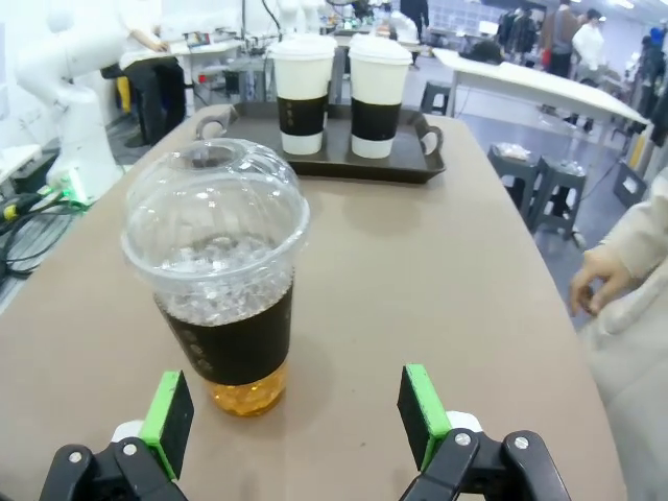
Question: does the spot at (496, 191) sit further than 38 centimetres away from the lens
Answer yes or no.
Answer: Yes

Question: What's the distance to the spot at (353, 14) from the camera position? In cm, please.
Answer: 205.9 centimetres

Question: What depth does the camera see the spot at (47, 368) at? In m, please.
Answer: 0.251 metres

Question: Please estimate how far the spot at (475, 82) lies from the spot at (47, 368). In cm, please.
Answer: 189.8 centimetres

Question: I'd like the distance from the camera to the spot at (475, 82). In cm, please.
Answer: 160.6 centimetres

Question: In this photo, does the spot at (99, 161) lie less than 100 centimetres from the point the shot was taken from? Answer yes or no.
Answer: Yes

